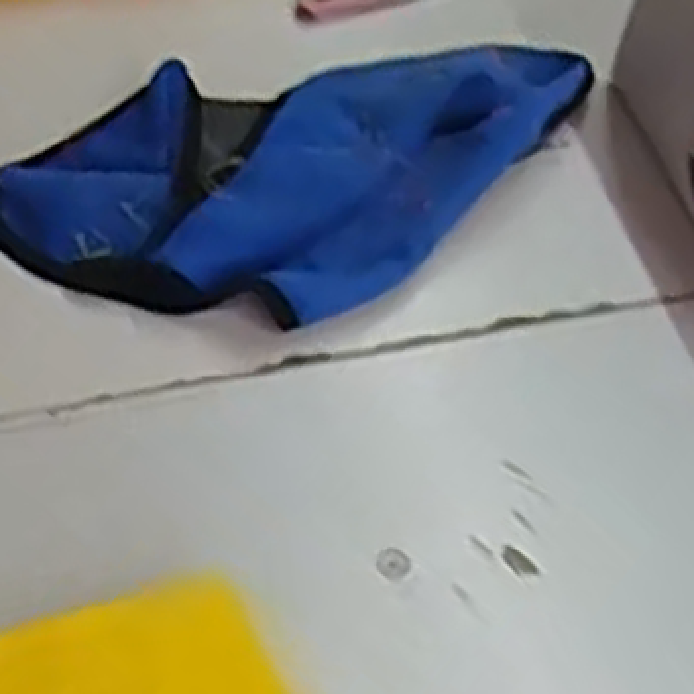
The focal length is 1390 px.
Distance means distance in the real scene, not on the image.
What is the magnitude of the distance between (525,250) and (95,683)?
12.86 inches

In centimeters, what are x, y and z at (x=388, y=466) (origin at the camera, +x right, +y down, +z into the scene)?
(1.8, 5.4, 62.2)

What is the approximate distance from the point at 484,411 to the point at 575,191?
157 mm

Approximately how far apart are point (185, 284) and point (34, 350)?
78mm

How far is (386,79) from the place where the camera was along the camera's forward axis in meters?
0.753

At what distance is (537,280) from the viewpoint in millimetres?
702

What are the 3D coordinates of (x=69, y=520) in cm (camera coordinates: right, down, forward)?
(-12.2, 7.6, 60.3)

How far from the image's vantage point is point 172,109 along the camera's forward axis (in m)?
0.720

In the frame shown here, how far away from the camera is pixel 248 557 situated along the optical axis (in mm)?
598

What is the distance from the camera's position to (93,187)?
699mm

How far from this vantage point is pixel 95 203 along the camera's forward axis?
27.28 inches

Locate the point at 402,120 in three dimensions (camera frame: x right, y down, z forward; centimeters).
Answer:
(2.8, -11.5, 71.4)

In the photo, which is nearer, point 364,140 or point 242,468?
point 242,468

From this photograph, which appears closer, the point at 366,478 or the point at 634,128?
the point at 366,478

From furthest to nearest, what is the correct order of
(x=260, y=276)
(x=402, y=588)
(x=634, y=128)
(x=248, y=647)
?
(x=634, y=128), (x=260, y=276), (x=402, y=588), (x=248, y=647)

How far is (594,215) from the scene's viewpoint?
28.78 inches

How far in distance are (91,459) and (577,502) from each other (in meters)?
0.219

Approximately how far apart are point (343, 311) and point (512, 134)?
0.129 meters

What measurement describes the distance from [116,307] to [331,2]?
254 millimetres

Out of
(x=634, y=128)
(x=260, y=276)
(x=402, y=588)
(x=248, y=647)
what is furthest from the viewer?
(x=634, y=128)

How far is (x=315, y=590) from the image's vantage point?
0.592 meters

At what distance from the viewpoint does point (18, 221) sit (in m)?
0.693

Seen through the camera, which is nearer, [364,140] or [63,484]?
[63,484]
